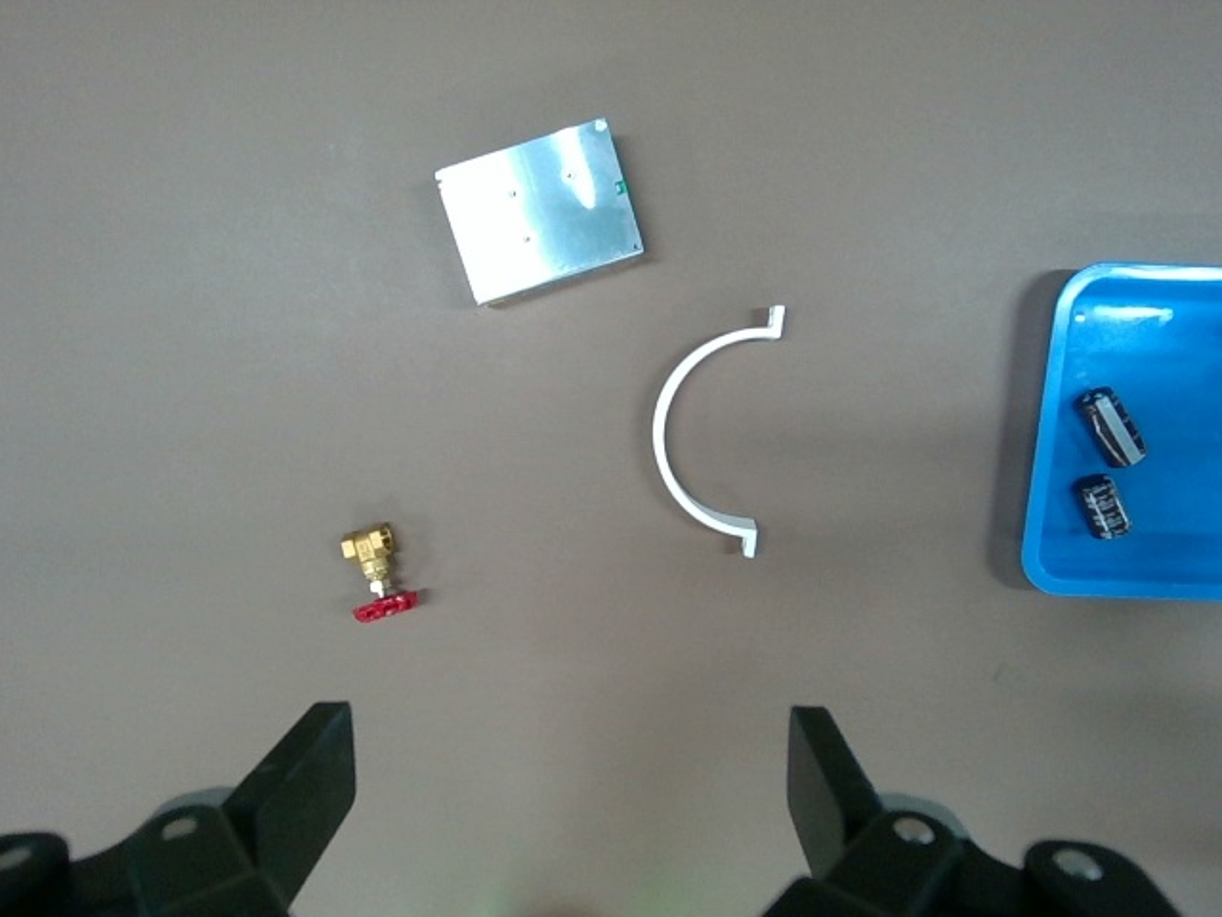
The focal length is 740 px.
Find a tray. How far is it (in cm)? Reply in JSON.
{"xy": [1135, 325], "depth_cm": 59.1}
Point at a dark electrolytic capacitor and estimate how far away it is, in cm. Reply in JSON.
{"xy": [1114, 430], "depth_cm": 57.0}
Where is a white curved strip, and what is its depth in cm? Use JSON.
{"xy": [739, 526], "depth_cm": 59.6}
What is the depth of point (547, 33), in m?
0.554
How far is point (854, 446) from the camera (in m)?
0.608
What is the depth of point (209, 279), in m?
0.582
